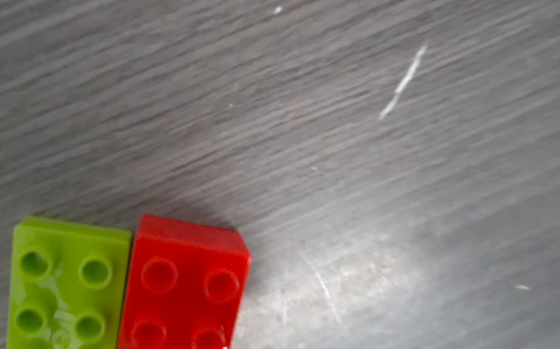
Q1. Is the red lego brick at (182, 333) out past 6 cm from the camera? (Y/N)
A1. Y

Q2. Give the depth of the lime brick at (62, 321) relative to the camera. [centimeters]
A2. The camera is separated from the lime brick at (62, 321) by 8.9 cm.

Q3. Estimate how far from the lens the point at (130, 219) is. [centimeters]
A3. The point at (130, 219) appears at a camera distance of 10.3 cm.

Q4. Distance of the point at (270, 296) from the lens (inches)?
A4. The point at (270, 296) lies at roughly 4.7 in from the camera.

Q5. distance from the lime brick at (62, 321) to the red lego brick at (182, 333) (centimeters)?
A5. Measured point to point, the lime brick at (62, 321) and the red lego brick at (182, 333) are 3.4 cm apart.

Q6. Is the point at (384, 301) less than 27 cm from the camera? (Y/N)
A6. Y

